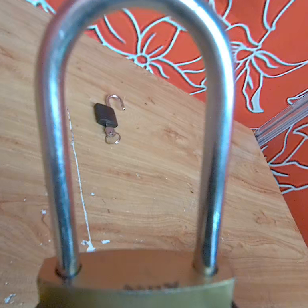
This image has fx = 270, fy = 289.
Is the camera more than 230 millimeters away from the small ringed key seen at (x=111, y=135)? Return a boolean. True
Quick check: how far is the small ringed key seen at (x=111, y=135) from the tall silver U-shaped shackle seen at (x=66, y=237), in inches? Approximately 12.0 inches.
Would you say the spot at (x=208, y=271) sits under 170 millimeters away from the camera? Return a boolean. True
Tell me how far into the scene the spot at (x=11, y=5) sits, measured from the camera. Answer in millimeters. Approximately 382 millimeters.
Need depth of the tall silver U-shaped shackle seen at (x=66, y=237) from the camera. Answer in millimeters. Approximately 71 millimeters.
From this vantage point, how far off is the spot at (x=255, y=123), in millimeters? Approximately 818 millimeters.
